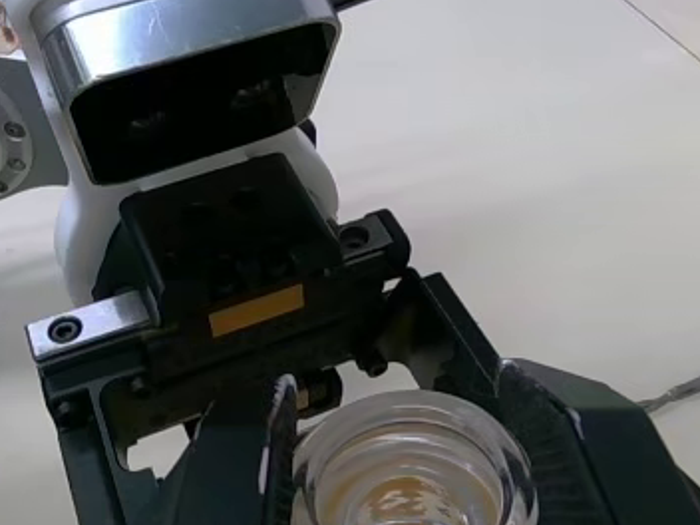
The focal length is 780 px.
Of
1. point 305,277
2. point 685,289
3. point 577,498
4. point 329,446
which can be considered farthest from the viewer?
point 685,289

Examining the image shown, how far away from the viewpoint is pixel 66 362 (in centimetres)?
12.7

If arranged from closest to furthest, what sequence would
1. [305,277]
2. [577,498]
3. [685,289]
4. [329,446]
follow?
[577,498] < [329,446] < [305,277] < [685,289]

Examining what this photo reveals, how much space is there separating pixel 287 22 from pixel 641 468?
69 mm

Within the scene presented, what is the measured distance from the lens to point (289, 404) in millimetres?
84

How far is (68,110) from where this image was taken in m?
0.103

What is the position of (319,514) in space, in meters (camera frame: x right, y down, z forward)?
(-0.004, 0.030, 0.090)

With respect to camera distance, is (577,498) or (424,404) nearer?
(577,498)

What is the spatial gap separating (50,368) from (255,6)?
6.7cm

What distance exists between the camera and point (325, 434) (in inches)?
3.79

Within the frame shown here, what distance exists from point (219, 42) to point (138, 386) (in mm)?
64

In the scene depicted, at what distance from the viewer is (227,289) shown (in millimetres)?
132

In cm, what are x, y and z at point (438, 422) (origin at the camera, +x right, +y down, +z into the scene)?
(1.1, 2.0, 9.6)

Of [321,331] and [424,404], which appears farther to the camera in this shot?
[321,331]

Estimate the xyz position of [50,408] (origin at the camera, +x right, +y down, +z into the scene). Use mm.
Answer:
(-51, 25, 129)

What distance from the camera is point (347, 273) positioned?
143 millimetres

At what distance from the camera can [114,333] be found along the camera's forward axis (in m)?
0.130

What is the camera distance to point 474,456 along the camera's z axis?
0.300 feet

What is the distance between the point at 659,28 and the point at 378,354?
0.366 metres

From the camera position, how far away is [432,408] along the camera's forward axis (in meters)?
0.097

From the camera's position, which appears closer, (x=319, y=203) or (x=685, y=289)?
(x=319, y=203)

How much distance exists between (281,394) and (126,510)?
55 mm
